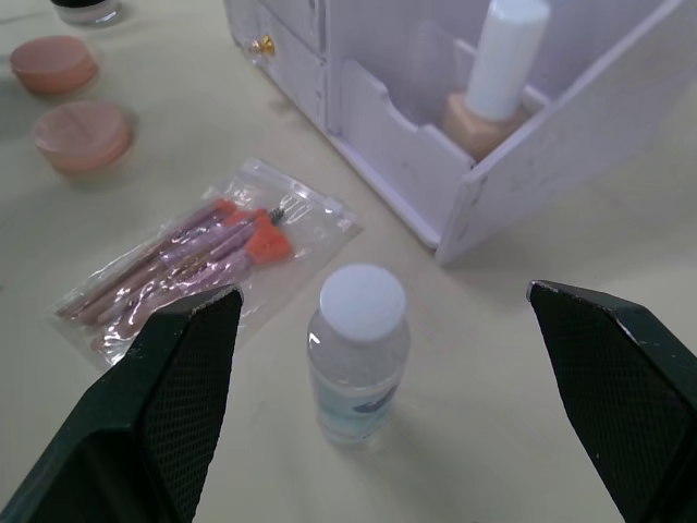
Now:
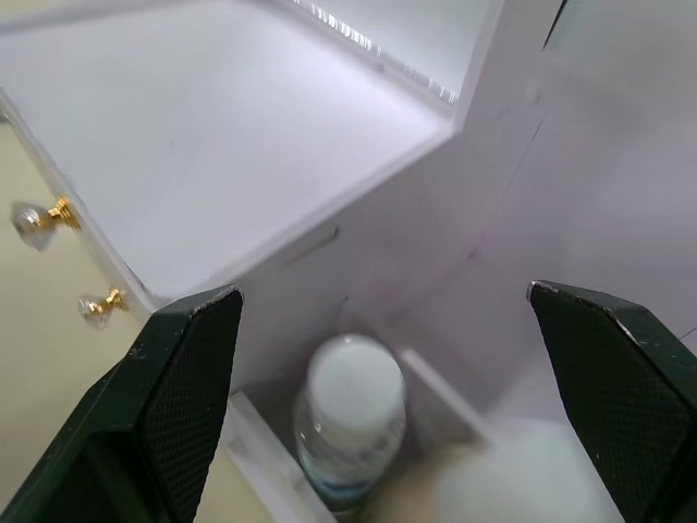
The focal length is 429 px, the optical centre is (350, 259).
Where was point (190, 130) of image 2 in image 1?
out of view
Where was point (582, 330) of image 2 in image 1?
on the gripper
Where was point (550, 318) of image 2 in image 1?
on the gripper
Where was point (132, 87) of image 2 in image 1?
out of view
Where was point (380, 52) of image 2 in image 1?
out of view
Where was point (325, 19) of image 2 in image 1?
out of view
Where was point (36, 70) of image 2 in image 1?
out of view
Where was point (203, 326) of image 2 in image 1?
on the gripper
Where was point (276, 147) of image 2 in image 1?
out of view
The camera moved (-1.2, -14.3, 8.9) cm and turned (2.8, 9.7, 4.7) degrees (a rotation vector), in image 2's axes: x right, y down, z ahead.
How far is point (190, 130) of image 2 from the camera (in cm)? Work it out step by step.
In image 1: out of view, so can't triangulate
Depth by eye ~ 14.3 cm
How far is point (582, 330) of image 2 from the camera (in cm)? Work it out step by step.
In image 1: it moves with the camera, so can't triangulate
Depth by eye ~ 8.1 cm
